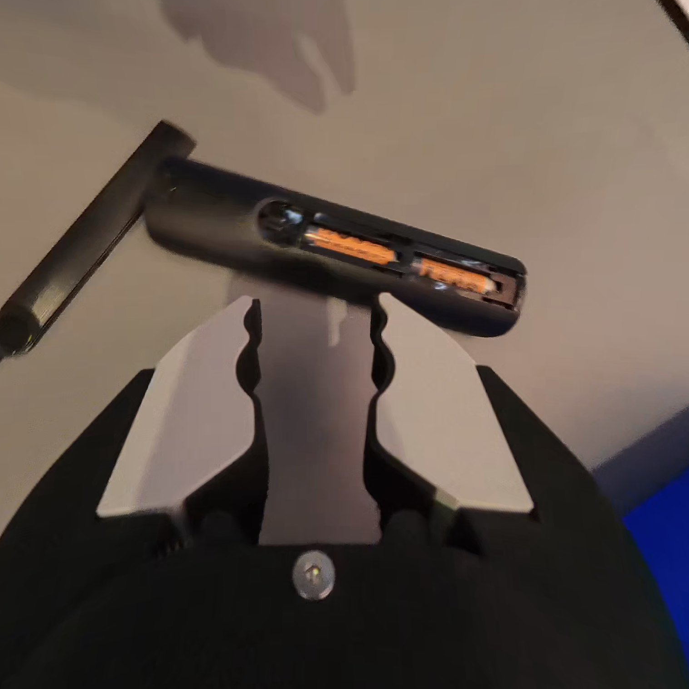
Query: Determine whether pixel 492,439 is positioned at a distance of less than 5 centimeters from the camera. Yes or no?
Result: no
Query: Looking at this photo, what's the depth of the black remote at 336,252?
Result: 16.3 centimeters
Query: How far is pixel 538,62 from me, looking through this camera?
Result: 21.8 centimeters
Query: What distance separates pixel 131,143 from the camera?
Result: 16.4 centimeters
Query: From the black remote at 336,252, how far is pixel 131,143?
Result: 11.4 centimeters
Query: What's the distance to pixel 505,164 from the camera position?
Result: 20.7 centimeters
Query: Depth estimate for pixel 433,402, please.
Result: 8.6 centimeters
